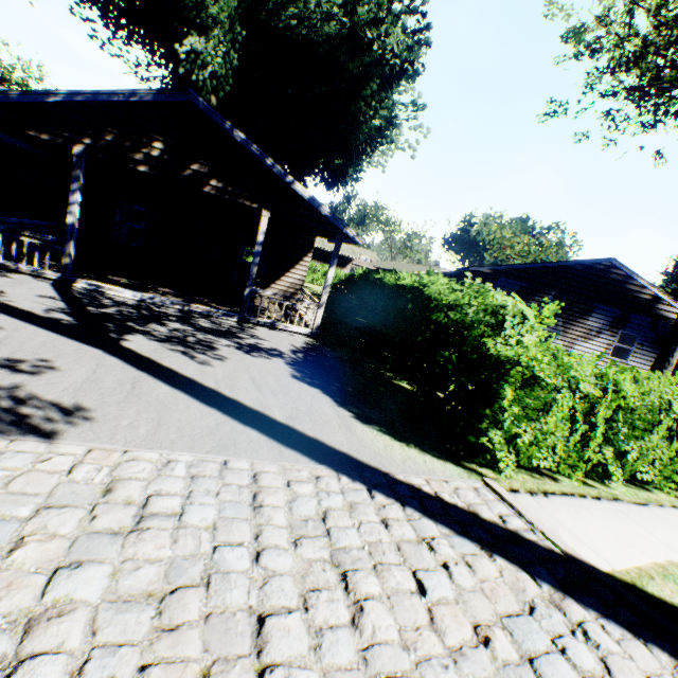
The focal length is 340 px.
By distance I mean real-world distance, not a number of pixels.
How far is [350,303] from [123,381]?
23.8 m

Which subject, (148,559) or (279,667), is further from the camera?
(148,559)

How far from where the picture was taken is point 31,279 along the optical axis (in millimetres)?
9180

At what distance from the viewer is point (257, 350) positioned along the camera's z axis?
8742mm

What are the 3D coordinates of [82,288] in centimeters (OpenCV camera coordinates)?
(-734, -144, 968)

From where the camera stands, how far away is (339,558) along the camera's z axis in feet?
10.2

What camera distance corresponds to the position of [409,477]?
4895 millimetres

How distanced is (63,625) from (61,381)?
3.69 m

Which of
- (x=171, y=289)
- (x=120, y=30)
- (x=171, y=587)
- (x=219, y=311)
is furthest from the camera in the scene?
(x=120, y=30)

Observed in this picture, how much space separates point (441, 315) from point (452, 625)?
446 cm

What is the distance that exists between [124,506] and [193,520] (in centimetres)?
61

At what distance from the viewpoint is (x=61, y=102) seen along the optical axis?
27.3ft

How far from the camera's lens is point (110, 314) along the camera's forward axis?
8.21 meters

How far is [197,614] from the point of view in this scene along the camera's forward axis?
231cm

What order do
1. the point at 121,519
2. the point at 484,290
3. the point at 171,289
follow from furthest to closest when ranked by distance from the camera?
the point at 171,289, the point at 484,290, the point at 121,519

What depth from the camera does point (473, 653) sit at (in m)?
2.62

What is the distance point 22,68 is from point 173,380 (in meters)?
70.7

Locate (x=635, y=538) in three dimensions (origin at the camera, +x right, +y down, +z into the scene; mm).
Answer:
(4203, 2835, 4812)

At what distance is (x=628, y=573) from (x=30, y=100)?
1434cm

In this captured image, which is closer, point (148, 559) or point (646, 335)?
point (148, 559)

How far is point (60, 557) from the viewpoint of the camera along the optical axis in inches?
96.0

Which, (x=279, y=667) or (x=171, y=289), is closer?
(x=279, y=667)

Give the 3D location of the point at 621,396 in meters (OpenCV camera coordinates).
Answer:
(5.31, 1.09, 6.38)
